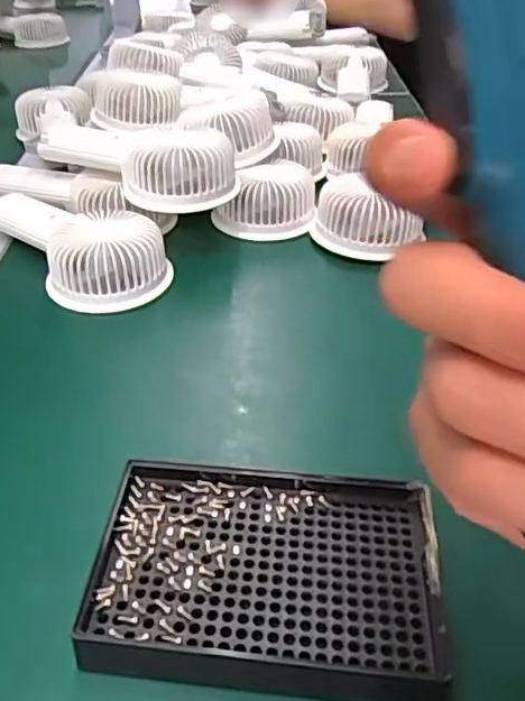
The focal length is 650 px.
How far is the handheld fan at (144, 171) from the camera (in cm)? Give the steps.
Opposite edges: (37, 152), (235, 159)
Actual span ≈ 15.9 cm
Span in pixels = sqrt((235 - 37)^2 + (159 - 152)^2) = 198 px
Depth = focal length * actual span / span in pixels = 650 * 15.9 / 198 = 52.2 cm
